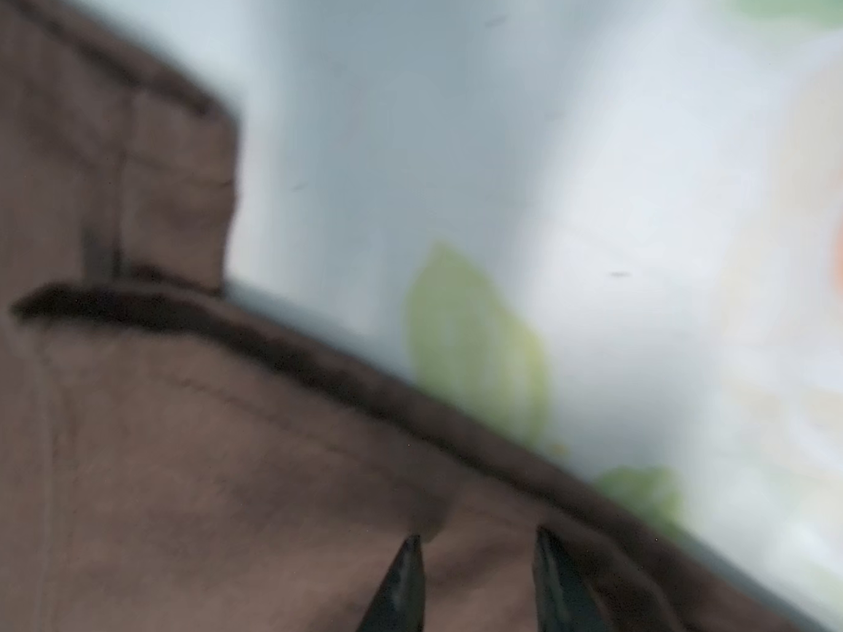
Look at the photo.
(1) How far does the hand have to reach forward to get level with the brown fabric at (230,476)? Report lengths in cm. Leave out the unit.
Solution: 1.8
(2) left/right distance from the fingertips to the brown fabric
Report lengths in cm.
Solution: 6.2 to the left
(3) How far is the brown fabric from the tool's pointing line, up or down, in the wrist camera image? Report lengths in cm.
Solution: 0.3 up
